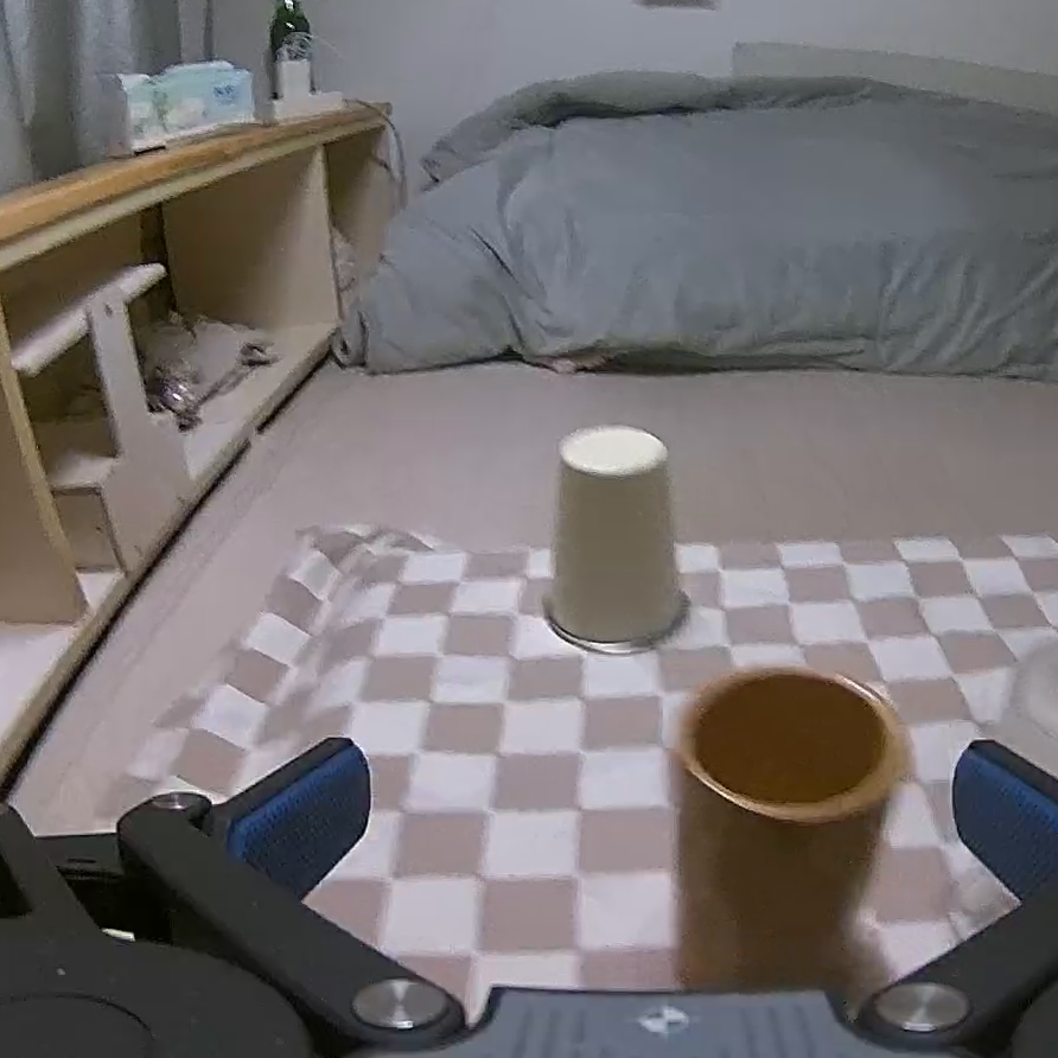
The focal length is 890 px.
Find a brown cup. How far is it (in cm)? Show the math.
Position in the image: (791, 764)
Edges: (678, 826), (881, 834)
Apparent size = sqrt((881 - 678)^2 + (834 - 826)^2) = 203 px
Actual size: about 6.2 cm
Distance = focal length * actual size / apparent size = 890 * 6.2 / 203 = 27.2 cm
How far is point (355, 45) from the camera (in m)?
1.218
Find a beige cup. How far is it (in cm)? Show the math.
Position in the image: (613, 550)
Edges: (616, 427), (616, 649)
Apparent size = 649 - 427 = 222 px
Actual size: about 12.3 cm
Distance = focal length * actual size / apparent size = 890 * 12.3 / 222 = 49.3 cm
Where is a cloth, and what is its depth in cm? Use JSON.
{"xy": [515, 855], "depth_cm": 36.2}
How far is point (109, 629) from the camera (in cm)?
56.7
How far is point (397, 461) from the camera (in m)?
0.824
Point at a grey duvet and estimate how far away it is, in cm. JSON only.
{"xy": [856, 223], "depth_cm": 108.5}
